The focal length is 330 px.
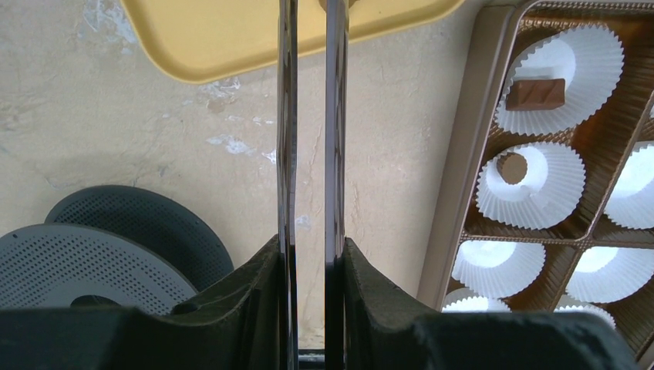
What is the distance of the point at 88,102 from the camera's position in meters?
0.27

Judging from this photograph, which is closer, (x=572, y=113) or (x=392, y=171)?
(x=572, y=113)

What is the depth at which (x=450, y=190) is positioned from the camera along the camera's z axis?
0.860ft

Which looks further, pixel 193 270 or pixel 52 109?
pixel 193 270

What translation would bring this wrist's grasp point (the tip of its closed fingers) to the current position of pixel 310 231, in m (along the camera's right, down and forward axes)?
(-0.013, 0.018, 0.169)

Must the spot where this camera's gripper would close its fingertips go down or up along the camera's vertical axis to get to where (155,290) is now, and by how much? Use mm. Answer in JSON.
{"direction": "down", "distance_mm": 60}

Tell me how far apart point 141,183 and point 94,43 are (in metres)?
0.12

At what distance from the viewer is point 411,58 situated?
24.2cm

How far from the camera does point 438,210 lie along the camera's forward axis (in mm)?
288

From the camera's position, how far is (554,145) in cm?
23.9

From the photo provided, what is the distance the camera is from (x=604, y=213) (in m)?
0.26

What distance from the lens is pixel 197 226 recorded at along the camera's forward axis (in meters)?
0.32

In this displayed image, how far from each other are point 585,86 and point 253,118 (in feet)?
0.80

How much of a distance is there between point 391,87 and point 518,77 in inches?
3.46

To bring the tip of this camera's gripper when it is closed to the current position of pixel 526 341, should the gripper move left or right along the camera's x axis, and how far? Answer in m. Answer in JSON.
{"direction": "right", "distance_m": 0.026}

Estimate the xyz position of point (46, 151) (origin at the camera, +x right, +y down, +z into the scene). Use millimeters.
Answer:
(-253, -31, 292)

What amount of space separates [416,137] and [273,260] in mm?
194

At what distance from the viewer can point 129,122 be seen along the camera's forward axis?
0.903ft

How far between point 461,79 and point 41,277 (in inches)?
14.52

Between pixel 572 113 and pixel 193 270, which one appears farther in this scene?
pixel 193 270

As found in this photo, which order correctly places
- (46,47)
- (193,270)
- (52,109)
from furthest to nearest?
(193,270)
(52,109)
(46,47)

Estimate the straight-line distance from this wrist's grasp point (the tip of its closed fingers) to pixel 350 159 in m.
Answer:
0.14

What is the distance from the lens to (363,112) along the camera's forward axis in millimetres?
263

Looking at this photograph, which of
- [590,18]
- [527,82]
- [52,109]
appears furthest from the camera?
[52,109]

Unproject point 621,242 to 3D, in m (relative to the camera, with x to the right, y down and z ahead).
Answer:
(0.223, 0.043, 0.252)

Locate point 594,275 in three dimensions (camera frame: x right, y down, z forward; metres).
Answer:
(0.250, 0.084, 0.312)

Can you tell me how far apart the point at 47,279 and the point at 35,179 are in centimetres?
9.9
